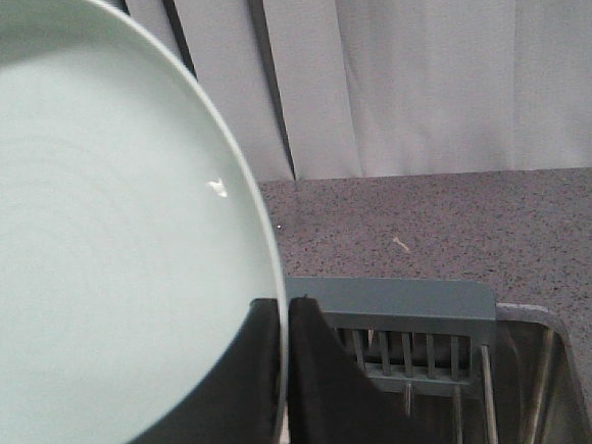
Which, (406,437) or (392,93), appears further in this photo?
(392,93)

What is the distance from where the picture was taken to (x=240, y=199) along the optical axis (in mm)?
131

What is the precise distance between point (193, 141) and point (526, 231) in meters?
0.35

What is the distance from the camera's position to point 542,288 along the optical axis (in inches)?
14.05

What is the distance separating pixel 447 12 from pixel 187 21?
234mm

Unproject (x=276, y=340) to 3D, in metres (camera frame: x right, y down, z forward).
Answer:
(-0.004, 0.023, 0.095)

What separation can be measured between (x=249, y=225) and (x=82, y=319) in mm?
61

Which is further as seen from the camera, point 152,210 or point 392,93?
point 392,93

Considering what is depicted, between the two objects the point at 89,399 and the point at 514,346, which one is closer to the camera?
the point at 89,399

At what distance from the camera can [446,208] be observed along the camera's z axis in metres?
0.45

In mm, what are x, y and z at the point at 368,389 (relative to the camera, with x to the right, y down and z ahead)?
(11, 26, 79)

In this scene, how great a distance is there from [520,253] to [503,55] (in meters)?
0.17

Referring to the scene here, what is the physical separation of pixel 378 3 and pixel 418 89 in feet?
0.27

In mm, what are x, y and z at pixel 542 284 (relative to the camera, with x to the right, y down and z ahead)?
(176, 44, 360)

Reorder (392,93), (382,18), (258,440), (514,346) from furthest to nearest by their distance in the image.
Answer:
(392,93), (382,18), (514,346), (258,440)

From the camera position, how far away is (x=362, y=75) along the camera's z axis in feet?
1.52

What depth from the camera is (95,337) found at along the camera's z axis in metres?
0.15

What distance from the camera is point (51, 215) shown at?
5.96 inches

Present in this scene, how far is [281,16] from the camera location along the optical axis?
433mm

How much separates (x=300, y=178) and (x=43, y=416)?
40.6cm

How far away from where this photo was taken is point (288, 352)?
0.337 ft

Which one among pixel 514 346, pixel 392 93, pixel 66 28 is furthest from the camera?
pixel 392 93

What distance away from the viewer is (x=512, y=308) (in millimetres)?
349
